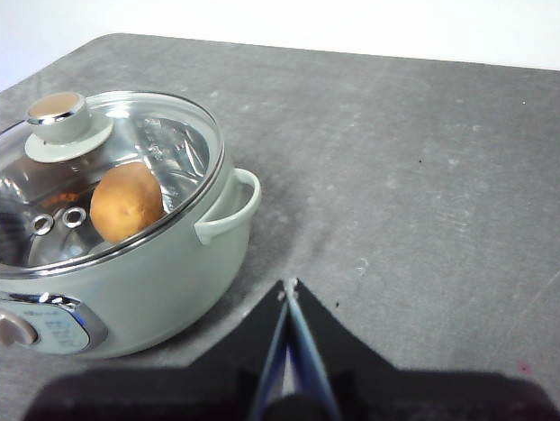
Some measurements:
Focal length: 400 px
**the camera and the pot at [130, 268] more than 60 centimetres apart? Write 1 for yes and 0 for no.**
0

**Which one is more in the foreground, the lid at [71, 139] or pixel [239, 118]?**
lid at [71, 139]

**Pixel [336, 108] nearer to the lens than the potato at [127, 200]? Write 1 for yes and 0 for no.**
0

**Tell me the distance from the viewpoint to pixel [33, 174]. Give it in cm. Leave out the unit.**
40.9

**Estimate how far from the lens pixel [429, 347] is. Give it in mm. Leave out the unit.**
342

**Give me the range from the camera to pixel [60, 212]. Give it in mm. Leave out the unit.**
430

